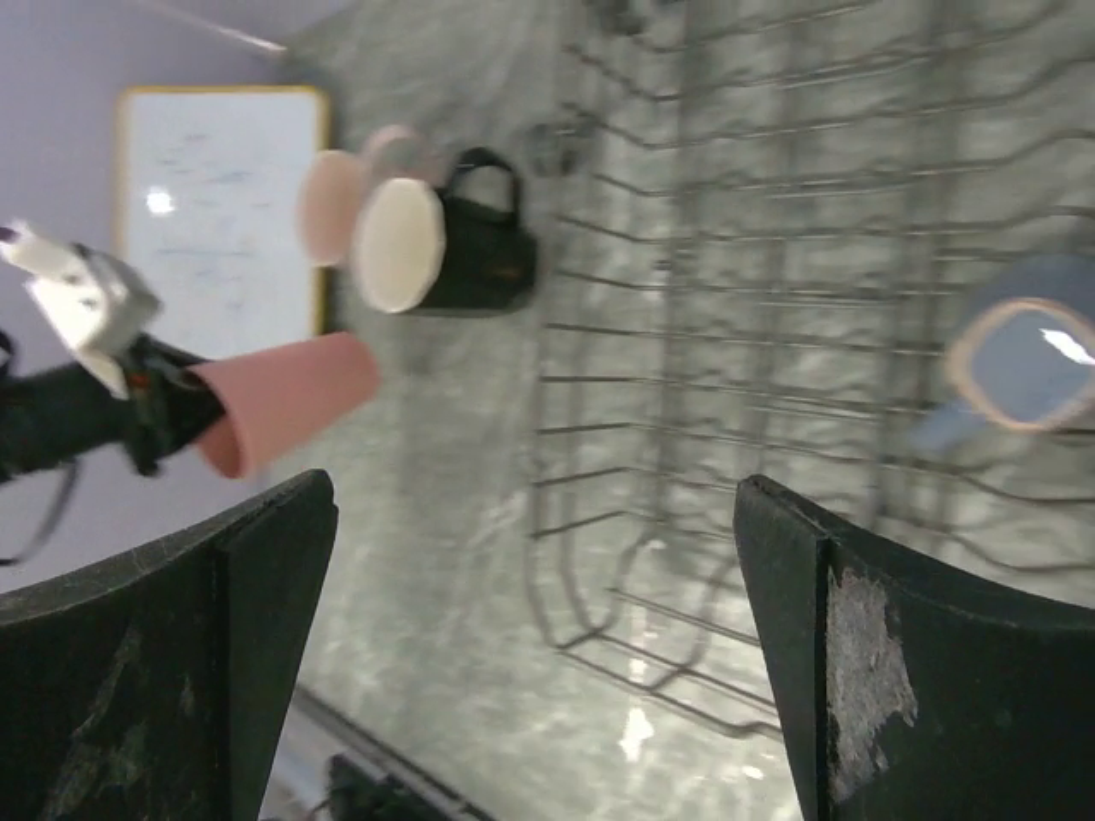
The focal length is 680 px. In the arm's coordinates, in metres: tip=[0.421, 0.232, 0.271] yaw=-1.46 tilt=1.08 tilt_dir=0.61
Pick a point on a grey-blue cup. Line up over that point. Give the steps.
Grey-blue cup: pixel (1020, 351)
Where the gripper would land: (890, 441)
Offset right in the image ≈ 0.067 m
Offset up in the image ≈ 0.037 m
Image right, in the arm's axes = (cos(yaw), sin(yaw)) = (cos(-1.46), sin(-1.46)) = (0.111, -0.994)
Image up, in the arm's axes = (-sin(yaw), cos(yaw)) = (0.994, 0.111)
Move = offset right × image right + offset up × image up = 0.067 × (0.111, -0.994) + 0.037 × (0.994, 0.111) = (0.044, -0.062) m
Goal = tip + move = (0.421, 0.232) + (0.044, -0.062) = (0.465, 0.170) m
Length of the move = √(0.044² + (-0.062)²) = 0.076 m
Lined up before moving (within 0.02 m)? 0.076 ≥ 0.02, so no
